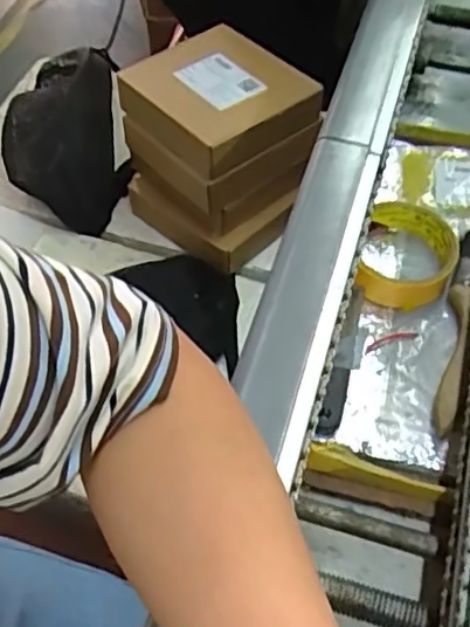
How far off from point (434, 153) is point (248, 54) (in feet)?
0.721

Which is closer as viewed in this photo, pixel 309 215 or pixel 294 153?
pixel 309 215

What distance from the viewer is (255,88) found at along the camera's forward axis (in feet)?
2.255

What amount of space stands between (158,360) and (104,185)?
540mm

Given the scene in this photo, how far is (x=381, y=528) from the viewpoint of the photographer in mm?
424

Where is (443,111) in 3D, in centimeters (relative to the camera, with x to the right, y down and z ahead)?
(21.9, -21.2, 73.7)

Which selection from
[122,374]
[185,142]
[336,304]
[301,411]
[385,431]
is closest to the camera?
[122,374]

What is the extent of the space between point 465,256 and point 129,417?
0.356 meters

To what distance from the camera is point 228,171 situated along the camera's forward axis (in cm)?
66.1

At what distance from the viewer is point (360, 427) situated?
480 mm

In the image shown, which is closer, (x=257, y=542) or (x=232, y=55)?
(x=257, y=542)

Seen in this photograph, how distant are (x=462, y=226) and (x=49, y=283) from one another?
0.414 m

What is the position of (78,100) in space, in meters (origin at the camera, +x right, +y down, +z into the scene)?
(-0.169, -0.230, 0.746)

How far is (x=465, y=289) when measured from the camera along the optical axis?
21.20 inches

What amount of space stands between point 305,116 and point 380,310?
23.9cm

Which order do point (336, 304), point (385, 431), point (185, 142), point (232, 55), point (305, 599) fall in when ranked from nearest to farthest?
point (305, 599) < point (336, 304) < point (385, 431) < point (185, 142) < point (232, 55)

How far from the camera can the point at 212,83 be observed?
2.254ft

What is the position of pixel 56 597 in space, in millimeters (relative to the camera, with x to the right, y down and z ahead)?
(-128, 204, 487)

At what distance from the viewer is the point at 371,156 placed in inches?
20.16

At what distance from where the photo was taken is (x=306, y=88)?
2.221 ft

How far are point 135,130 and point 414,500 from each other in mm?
454

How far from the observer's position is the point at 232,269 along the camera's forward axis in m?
0.733

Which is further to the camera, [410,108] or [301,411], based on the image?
[410,108]
